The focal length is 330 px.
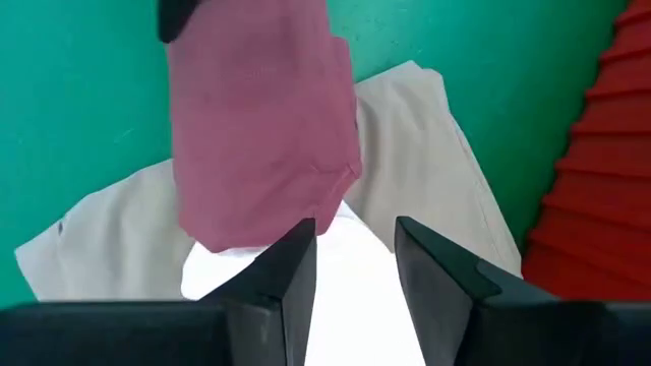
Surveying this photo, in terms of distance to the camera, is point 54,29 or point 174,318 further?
point 54,29

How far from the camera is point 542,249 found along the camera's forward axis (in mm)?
265

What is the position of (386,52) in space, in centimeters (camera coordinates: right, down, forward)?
(4.4, -9.4, 23.6)

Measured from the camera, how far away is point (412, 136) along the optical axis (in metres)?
0.212

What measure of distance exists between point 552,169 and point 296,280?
0.971 feet

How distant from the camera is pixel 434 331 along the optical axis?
80mm

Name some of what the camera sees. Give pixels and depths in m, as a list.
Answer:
- white cloth (346, 253): 0.191 m

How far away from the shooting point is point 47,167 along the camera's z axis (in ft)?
0.662

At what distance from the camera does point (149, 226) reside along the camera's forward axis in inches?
7.35

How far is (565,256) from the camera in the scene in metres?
0.244

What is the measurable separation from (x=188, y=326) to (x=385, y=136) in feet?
0.626

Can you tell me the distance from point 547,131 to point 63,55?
1.164 feet

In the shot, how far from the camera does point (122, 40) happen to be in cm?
20.1

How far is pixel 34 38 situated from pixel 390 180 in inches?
9.06

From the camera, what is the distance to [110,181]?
0.210 meters

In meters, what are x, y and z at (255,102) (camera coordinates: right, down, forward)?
(-0.036, -0.043, 0.174)

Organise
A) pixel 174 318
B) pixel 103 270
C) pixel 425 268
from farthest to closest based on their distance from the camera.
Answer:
pixel 103 270 > pixel 425 268 > pixel 174 318
